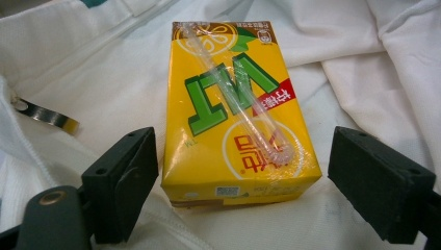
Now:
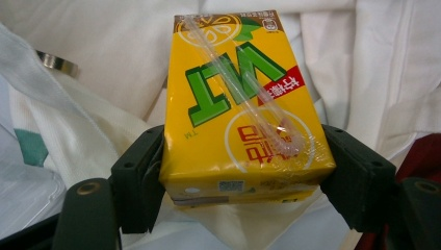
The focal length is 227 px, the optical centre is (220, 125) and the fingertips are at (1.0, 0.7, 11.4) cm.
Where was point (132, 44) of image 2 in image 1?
[143, 103]
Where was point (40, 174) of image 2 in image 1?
out of view
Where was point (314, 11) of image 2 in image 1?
[337, 58]
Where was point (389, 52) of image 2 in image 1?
out of view
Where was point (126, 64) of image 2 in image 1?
[132, 122]
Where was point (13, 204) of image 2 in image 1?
out of view
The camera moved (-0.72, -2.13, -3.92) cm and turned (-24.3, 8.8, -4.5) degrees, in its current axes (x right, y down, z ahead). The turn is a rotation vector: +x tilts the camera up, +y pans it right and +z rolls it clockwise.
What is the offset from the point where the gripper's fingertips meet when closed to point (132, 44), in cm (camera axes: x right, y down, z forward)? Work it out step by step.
Match in image 1: (143, 103)
Lens distortion: small
Without the rotation = (143, 103) rotated by (24.3, -8.8, 4.5) degrees = (92, -21)
Disparity in y = -21 - 44 = -65 px
Pixels from centre = -21 - 125 = -146 px
Depth = (focal length × move down - pixels from centre × move ahead) / disparity = (227 × (-2.13) - (-146) × (-3.92)) / (-65) = (-483.51 - 572.32) / (-65) = -1055.83 / (-65) = 16.2 cm
Right of the camera = (x - centre x) × depth / focal length = (132 - 220) × 16.2 / 227 = -6.3 cm
Down from the camera = (y - centre y) × depth / focal length = (44 - 125) × 16.2 / 227 = -5.8 cm
Offset = (right, down, depth) - fingertips = (-6.3, -5.8, 16.2) - (1.0, 0.7, 11.4) = (-7.3, -6.5, 4.8) cm
Between the fingers? no
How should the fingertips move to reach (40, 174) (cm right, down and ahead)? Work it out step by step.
Match in image 1: out of view, so can't triangulate
Estimated depth ≈ 15.7 cm
Right of the camera ≈ -12.7 cm
Down from the camera ≈ 3.4 cm
Offset = (right, down, depth) - fingertips = (-12.7, 3.4, 15.7) - (1.0, 0.7, 11.4) = (-13.7, 2.7, 4.3) cm
Between the fingers? no
